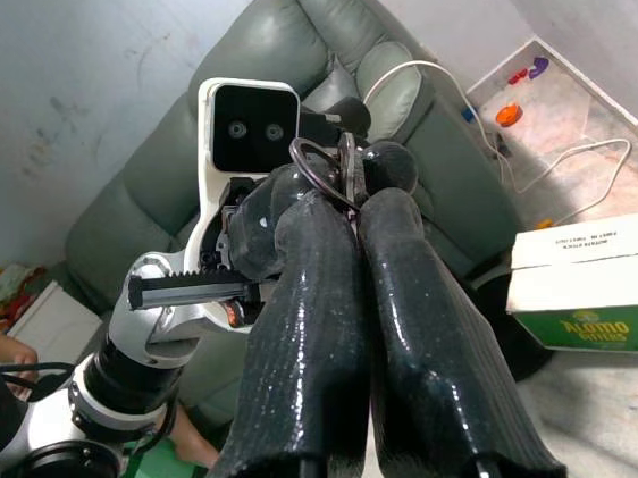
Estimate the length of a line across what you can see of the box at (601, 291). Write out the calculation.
True size ≈ 23.3 cm
Opposite edges: (601, 220), (601, 350)
Size in the image = 350 - 220 = 130 px
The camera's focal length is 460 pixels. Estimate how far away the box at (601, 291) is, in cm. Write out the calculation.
Depth = focal length × true size / size in the image = 460 × 23.3 / 130 = 82.4 cm
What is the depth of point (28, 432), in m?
0.307
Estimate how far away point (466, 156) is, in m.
0.931
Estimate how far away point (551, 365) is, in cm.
89.2
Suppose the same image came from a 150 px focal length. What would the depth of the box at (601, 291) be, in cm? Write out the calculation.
Depth = focal length × true size / size in the image = 150 × 23.3 / 130 = 26.9 cm
